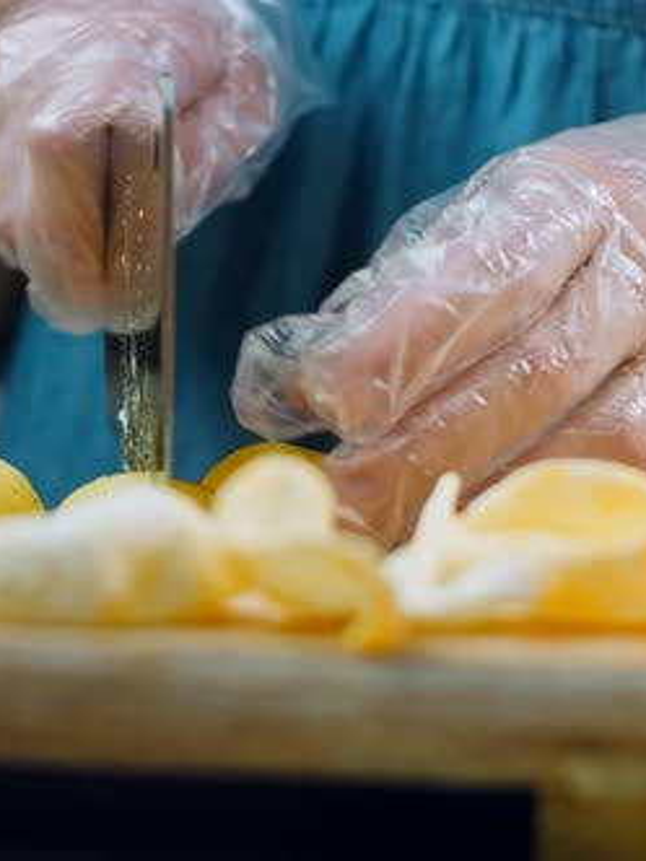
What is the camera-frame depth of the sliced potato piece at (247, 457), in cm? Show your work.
Edges: (199, 483), (321, 453)
Real size across the view ~ 3.0 cm
Apparent size = sqrt((321 - 199)**2 + (483 - 453)**2) = 126 px
Focal length ~ 4210 px
Distance = focal length * real size / apparent size = 4210 * 3.0 / 126 = 100.2 cm
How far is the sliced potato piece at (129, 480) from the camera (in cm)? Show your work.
Edges: (69, 493), (210, 492)
Real size across the view ~ 3.3 cm
Apparent size = sqrt((210 - 69)**2 + (493 - 492)**2) = 141 px
Distance = focal length * real size / apparent size = 4210 * 3.3 / 141 = 98.5 cm
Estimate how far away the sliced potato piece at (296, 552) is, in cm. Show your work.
Edges: (224, 480), (402, 639)
Real size across the view ~ 4.5 cm
Apparent size = sqrt((402 - 224)**2 + (639 - 480)**2) = 239 px
Distance = focal length * real size / apparent size = 4210 * 4.5 / 239 = 79.3 cm
